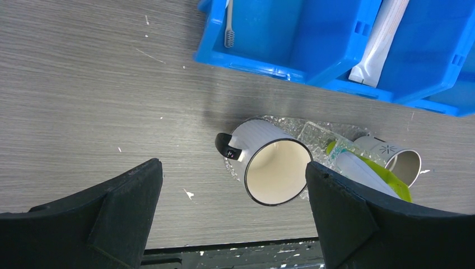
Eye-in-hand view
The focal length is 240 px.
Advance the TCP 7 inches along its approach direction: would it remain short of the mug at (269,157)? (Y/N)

N

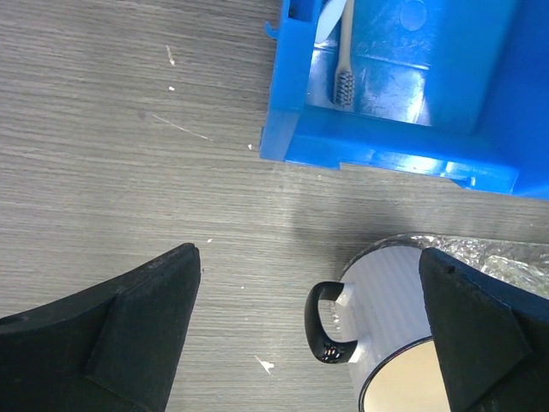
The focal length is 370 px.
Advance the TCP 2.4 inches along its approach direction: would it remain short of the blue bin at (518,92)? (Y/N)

Y

